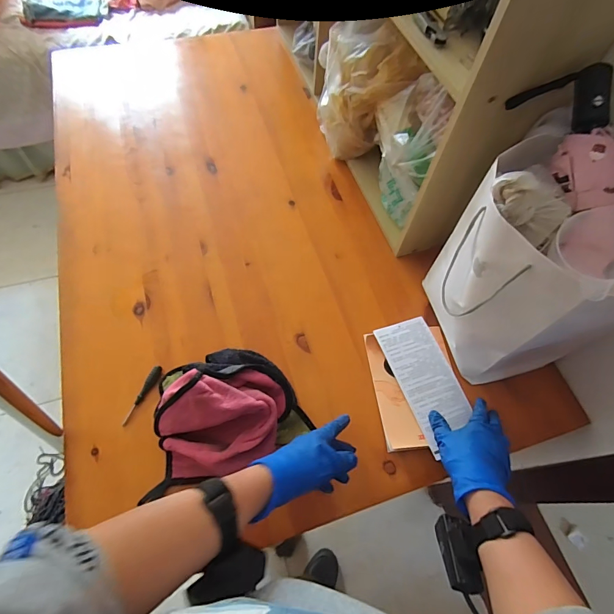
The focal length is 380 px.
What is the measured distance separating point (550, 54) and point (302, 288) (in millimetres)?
443

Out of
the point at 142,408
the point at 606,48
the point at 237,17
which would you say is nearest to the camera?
the point at 606,48

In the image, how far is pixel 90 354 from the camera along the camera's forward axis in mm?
566

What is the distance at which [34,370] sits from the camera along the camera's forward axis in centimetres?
127.6

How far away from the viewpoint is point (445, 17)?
18.88 inches

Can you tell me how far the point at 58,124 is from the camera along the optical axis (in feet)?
2.63

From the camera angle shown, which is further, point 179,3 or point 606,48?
point 179,3

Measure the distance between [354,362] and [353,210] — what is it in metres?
0.32

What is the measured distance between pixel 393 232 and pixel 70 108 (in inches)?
29.27

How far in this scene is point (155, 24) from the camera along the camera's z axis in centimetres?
141.2

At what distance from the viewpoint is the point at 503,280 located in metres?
0.41

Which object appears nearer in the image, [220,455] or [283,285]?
[220,455]

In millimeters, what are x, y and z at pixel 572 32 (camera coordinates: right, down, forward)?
(282, -291, 400)

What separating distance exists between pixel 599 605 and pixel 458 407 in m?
1.03

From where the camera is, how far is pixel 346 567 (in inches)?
41.15

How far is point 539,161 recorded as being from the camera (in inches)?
17.46

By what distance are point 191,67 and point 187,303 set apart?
2.118 feet

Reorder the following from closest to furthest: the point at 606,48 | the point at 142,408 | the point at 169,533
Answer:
the point at 169,533
the point at 606,48
the point at 142,408

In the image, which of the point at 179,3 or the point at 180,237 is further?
the point at 179,3

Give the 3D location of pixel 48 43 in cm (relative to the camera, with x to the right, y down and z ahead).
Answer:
(-90.7, -92.4, 132.3)

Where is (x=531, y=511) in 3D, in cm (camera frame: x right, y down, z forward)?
(67.4, 61.5, 113.3)

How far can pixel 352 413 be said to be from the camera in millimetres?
566

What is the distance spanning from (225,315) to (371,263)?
0.28m
